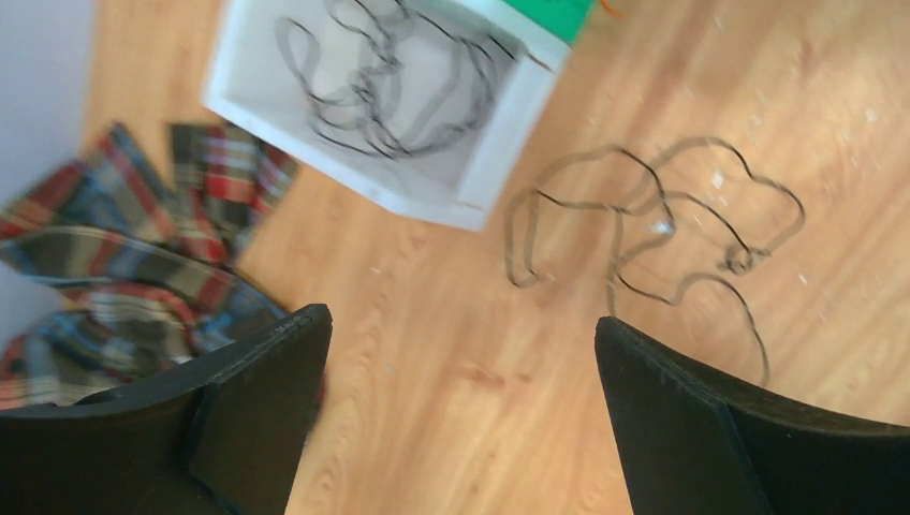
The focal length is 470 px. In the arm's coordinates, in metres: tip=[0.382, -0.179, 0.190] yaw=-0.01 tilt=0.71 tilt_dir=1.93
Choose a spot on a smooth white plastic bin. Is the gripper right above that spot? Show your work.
Smooth white plastic bin: at (248, 96)
Spot straight below the gripper: (543, 235)
Offset right in the picture ≈ -0.180 m
Offset up in the picture ≈ 0.086 m
Picture right, in the arm's axes = (cos(yaw), sin(yaw)) = (cos(-0.01), sin(-0.01)) = (1.000, -0.010)
Picture up, in the arm's axes = (-sin(yaw), cos(yaw)) = (0.010, 1.000)
Move = offset right · picture right + offset up · picture up = -0.180 · (1.000, -0.010) + 0.086 · (0.010, 1.000) = (-0.179, 0.088) m
New position = tip + move = (0.382, -0.179) + (-0.179, 0.088) = (0.203, -0.091) m
Length of the move = √((-0.179)² + 0.088²) = 0.199 m
Lined up (within 0.02 m)? 0.199 ≥ 0.02, so no
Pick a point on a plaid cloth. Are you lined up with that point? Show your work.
Plaid cloth: at (131, 244)
Spot straight below the gripper: (543, 235)
Offset right in the picture ≈ -0.348 m
Offset up in the picture ≈ -0.026 m
Picture right, in the arm's axes = (cos(yaw), sin(yaw)) = (cos(-0.01), sin(-0.01)) = (1.000, -0.010)
Picture up, in the arm's axes = (-sin(yaw), cos(yaw)) = (0.010, 1.000)
Move = offset right · picture right + offset up · picture up = -0.348 · (1.000, -0.010) + (-0.026) · (0.010, 1.000) = (-0.348, -0.023) m
New position = tip + move = (0.382, -0.179) + (-0.348, -0.023) = (0.034, -0.202) m
Length of the move = √((-0.348)² + (-0.023)²) = 0.349 m
Lined up (within 0.02 m)? 0.349 ≥ 0.02, so no
